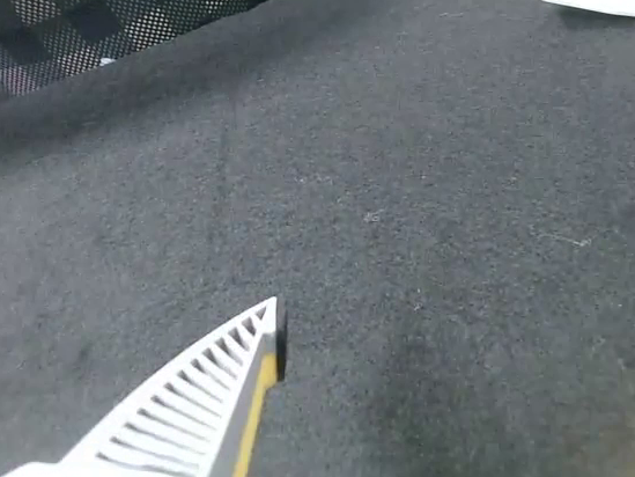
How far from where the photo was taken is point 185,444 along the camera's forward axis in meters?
0.089

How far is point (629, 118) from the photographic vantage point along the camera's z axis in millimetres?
192

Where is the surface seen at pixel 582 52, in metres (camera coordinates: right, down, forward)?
(0.112, -0.078, 0.225)

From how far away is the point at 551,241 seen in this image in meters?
0.169

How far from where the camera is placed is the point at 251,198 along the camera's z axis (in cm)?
23.2

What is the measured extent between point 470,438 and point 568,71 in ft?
0.523

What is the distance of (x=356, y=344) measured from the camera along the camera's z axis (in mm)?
167

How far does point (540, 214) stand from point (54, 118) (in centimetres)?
31.9

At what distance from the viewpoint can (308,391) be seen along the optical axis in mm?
161

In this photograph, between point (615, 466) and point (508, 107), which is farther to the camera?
point (508, 107)

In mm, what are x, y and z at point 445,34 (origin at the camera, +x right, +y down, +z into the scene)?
(65, -104, 269)

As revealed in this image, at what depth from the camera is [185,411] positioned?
96 mm

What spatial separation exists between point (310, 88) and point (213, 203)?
0.281ft

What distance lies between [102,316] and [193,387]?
0.423 feet

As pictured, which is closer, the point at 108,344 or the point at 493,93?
the point at 108,344

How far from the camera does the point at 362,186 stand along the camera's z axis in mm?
214

